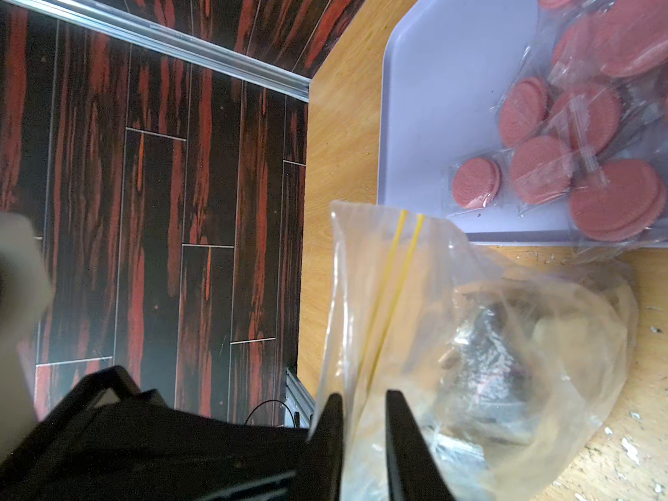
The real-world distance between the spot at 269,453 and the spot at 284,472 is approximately 3.1 cm.
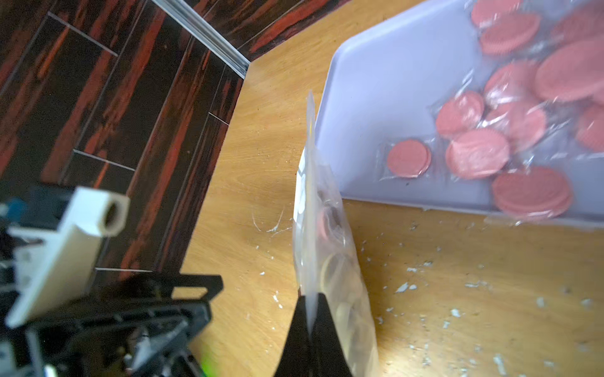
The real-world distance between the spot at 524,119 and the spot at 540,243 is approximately 9.6 cm.
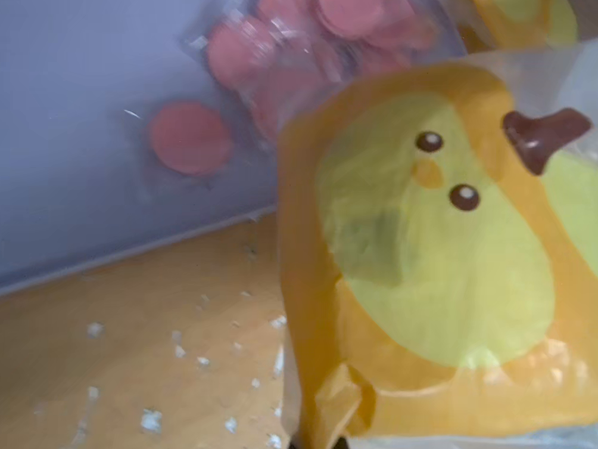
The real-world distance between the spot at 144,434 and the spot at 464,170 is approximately 19.9 cm.
